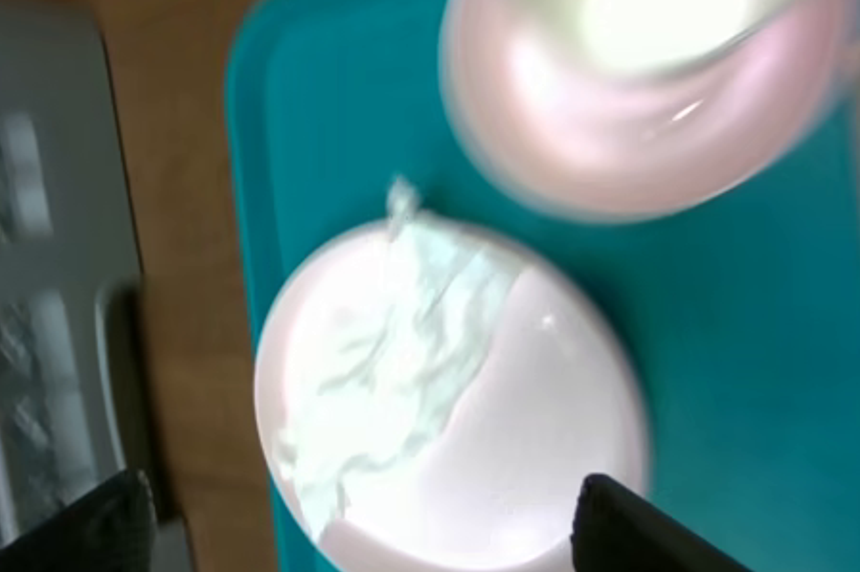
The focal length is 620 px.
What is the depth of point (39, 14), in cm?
34.7
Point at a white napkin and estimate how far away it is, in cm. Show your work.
Position in the image: (397, 360)
Opposite edges: (319, 340), (453, 406)
Apparent span = sqrt((453 - 319)**2 + (406 - 340)**2) = 149 px
Physical span ~ 7.7 cm
Distance from the camera = focal length * physical span / apparent span = 620 * 7.7 / 149 = 32.0 cm
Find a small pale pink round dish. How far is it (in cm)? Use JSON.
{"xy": [449, 540], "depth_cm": 30.7}
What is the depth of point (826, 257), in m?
0.220
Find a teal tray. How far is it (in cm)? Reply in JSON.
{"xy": [724, 284], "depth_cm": 23.6}
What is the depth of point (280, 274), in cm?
33.4
